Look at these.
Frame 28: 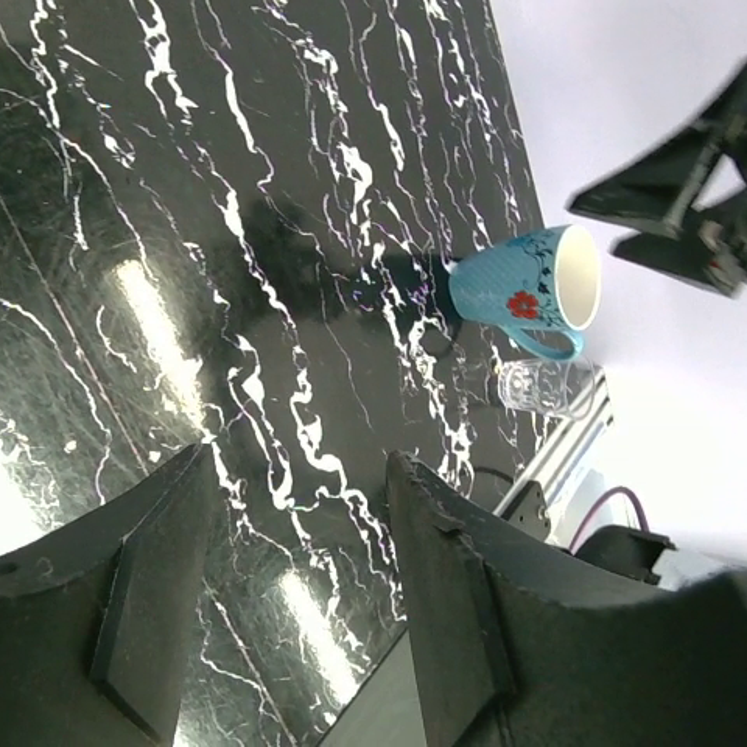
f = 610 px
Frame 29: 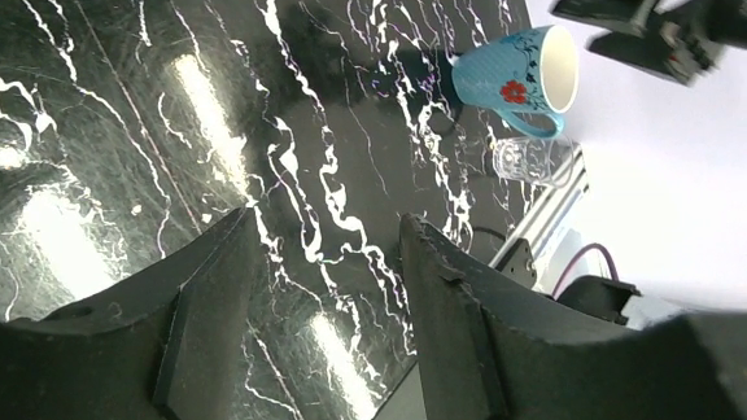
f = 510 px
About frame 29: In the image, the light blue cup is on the right.
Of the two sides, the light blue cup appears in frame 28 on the right.
